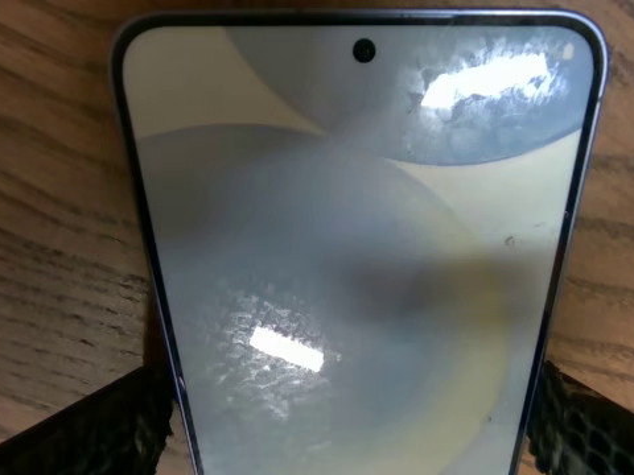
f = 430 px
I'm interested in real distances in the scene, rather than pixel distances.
The spot at (182, 425) lies at a distance from the spot at (464, 446) of about seven centimetres.
From the camera's viewpoint, the farther of the spot at (182, 425) and the spot at (410, 53) is the spot at (182, 425).
Of the spot at (120, 201) and the spot at (583, 19), the lower depth value goes to the spot at (583, 19).
The straight-line distance between the spot at (583, 19) and the spot at (410, 53) is three centimetres.
Relative to the camera, the spot at (464, 446) sits at a depth of nine centimetres.
Along the camera's viewing axis, the spot at (93, 66) is seven centimetres out.
The camera sees the spot at (215, 169) at a depth of seven centimetres.
The estimated distance from the spot at (93, 66) to the spot at (215, 169) is three centimetres.
